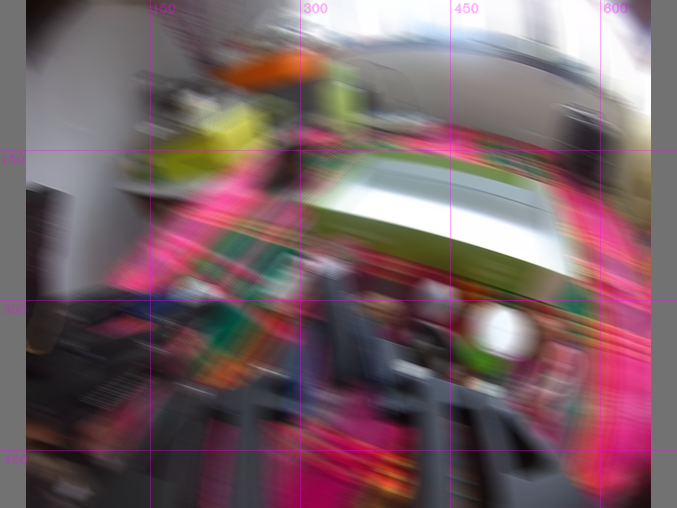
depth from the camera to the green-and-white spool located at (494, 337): 110 mm.
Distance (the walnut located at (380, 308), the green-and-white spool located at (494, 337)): 71 mm.
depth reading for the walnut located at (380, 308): 141 mm.
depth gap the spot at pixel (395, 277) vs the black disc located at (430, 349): 72 mm.
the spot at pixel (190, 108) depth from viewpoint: 355 mm.
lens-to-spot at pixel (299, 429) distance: 117 mm.
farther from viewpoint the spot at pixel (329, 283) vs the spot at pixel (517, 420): The spot at pixel (329, 283).
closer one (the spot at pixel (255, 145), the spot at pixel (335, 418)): The spot at pixel (335, 418).
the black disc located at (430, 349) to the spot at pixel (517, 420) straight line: 72 mm.
